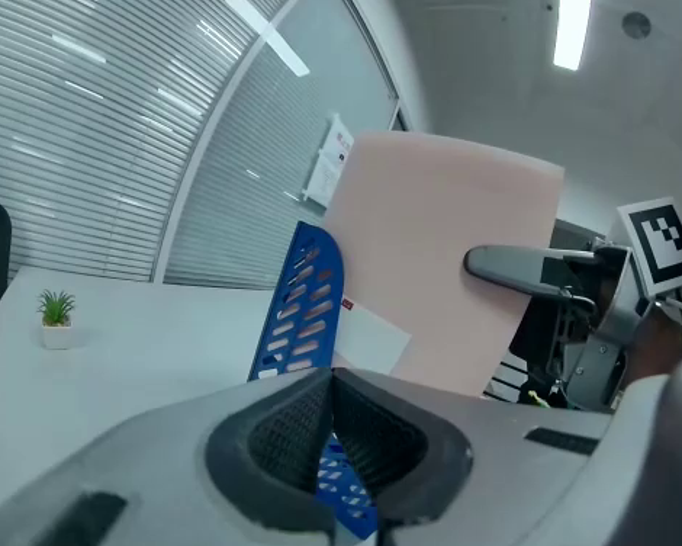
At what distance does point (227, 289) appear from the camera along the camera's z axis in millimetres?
816

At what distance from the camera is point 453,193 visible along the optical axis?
0.187m

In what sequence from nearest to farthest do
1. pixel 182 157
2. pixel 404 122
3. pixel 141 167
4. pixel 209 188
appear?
pixel 141 167, pixel 182 157, pixel 209 188, pixel 404 122

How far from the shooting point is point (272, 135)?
0.775m

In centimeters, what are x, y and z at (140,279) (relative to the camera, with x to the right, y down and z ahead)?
(-64.9, 2.9, 55.5)

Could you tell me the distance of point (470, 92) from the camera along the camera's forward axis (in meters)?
2.113

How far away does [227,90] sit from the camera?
0.540m

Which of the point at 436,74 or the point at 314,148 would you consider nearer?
the point at 314,148

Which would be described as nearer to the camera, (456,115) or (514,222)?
(514,222)

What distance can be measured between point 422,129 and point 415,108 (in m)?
0.320

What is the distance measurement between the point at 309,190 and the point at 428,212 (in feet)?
3.131

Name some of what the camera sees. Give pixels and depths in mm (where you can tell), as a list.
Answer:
- folder [454, 263]: 185 mm
- holder [303, 305]

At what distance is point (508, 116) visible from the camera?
6.264 ft

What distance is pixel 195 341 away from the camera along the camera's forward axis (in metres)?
0.424

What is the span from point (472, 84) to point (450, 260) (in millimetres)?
3344

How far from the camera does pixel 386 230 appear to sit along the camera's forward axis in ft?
0.690

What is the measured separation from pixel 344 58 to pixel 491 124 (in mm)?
2237

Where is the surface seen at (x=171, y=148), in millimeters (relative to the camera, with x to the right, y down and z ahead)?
(-516, -377, 505)
